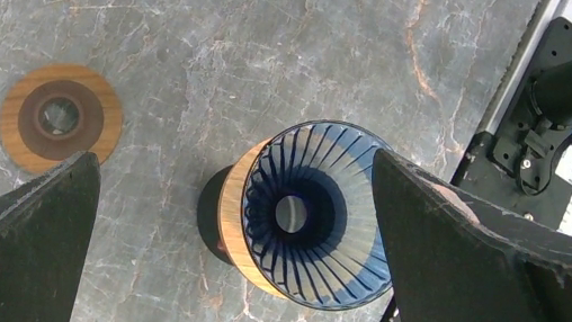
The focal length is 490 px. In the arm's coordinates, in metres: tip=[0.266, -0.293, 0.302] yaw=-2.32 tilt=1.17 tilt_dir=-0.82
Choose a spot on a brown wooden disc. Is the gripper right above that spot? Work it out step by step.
Brown wooden disc: pixel (64, 87)
Going straight down, the gripper lands at: (181, 215)
Offset right in the picture ≈ -0.104 m
Offset up in the picture ≈ 0.104 m
Picture right, in the arm's axes = (cos(yaw), sin(yaw)) = (cos(-2.32), sin(-2.32)) = (-0.681, -0.732)
Picture up, in the arm's axes = (-sin(yaw), cos(yaw)) = (0.732, -0.681)
Move = offset right × picture right + offset up × picture up = -0.104 × (-0.681, -0.732) + 0.104 × (0.732, -0.681) = (0.147, 0.005) m
Target = tip + move = (0.266, -0.293) + (0.147, 0.005) = (0.413, -0.288) m
Length of the move = √(0.147² + 0.005²) = 0.147 m
Lined up (within 0.02 m)? 0.147 ≥ 0.02, so no
